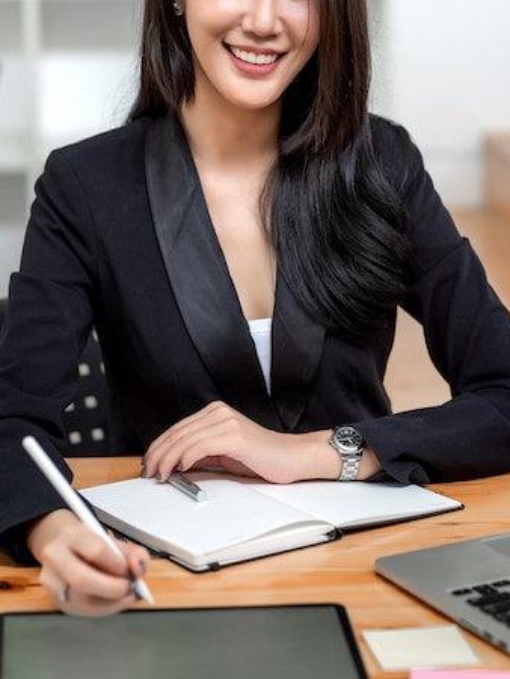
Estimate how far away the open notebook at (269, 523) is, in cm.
221.1
